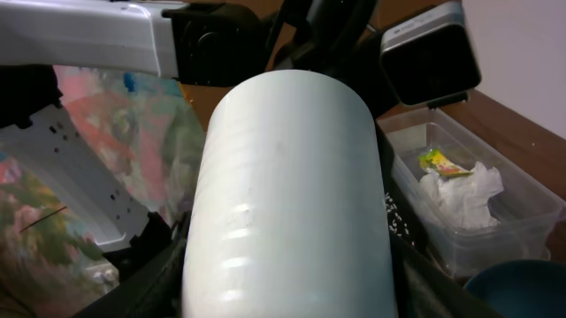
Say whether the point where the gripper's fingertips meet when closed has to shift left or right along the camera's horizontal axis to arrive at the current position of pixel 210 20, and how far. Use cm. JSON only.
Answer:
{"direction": "left", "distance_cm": 5.1}

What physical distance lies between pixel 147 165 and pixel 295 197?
101.3 centimetres

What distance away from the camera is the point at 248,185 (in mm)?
75

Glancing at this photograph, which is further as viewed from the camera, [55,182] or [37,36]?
[55,182]

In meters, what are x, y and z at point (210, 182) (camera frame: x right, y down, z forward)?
(-0.020, 0.007, 0.084)

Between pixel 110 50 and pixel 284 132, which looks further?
pixel 110 50

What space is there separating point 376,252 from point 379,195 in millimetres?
21

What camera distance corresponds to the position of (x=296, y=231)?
0.068 m

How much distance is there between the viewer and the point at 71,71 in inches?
32.18

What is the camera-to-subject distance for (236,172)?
0.079m

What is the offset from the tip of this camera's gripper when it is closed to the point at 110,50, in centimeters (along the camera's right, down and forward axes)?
(-14.0, -12.3, 14.0)

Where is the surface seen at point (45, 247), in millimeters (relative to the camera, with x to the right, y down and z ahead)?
(-956, 367, 1158)

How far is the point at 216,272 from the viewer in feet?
0.221

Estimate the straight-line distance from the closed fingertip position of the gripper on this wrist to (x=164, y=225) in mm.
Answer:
428

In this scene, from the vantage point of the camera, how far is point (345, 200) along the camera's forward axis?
76 mm

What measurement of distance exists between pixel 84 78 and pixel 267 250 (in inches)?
38.83

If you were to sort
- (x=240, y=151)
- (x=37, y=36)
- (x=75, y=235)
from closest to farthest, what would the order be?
1. (x=240, y=151)
2. (x=37, y=36)
3. (x=75, y=235)

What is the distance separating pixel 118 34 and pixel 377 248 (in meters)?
0.248

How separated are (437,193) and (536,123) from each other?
332 millimetres

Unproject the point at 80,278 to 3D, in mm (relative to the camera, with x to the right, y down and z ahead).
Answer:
(-877, 532, 1251)

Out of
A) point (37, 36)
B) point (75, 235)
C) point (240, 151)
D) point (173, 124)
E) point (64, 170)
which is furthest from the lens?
point (75, 235)

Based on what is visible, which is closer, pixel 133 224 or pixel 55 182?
pixel 55 182

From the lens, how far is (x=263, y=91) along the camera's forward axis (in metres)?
0.093

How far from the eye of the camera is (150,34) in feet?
0.730

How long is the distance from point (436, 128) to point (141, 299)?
2.057ft

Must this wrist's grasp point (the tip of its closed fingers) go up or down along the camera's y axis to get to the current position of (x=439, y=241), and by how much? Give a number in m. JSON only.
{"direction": "down", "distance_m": 0.078}

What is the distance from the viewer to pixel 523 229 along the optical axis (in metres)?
0.329
